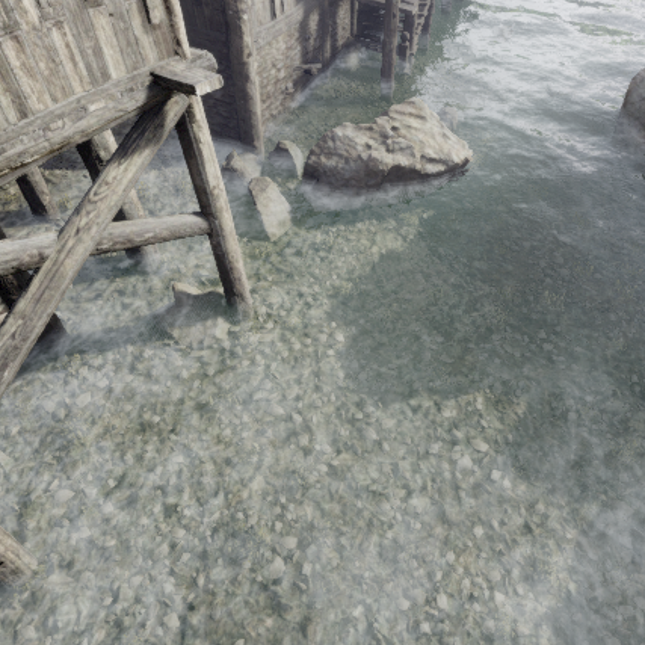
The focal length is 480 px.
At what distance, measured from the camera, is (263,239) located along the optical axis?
10507 millimetres

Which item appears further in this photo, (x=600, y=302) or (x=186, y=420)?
(x=600, y=302)

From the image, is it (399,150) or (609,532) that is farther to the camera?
(399,150)

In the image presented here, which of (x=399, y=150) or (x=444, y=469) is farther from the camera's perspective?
(x=399, y=150)

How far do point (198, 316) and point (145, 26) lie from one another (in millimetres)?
4777

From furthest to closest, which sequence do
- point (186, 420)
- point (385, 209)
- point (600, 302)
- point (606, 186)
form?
1. point (606, 186)
2. point (385, 209)
3. point (600, 302)
4. point (186, 420)

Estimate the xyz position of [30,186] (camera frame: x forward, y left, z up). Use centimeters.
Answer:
(964, 556, 266)

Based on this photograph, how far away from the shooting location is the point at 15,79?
4259 mm

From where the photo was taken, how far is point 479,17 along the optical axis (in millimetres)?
20518

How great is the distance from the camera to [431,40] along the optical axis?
18288 millimetres

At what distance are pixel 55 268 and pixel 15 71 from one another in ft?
6.29

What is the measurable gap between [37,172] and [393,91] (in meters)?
10.8

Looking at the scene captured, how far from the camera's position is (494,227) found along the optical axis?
1107 cm

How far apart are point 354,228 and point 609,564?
7.63 meters

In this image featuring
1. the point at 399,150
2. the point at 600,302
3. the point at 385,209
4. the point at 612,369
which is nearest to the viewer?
the point at 612,369

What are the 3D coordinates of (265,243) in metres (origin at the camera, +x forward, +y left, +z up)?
(10.43, 1.19, 1.73)

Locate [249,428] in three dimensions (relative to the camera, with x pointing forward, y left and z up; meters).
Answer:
(7.79, 1.08, -1.60)

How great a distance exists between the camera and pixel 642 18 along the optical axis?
2080cm

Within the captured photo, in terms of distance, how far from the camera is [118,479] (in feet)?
23.8

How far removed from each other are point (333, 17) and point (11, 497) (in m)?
14.8

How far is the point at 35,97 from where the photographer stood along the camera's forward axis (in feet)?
14.7

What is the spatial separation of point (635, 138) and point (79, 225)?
14.2m

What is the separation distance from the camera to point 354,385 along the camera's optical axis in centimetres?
829
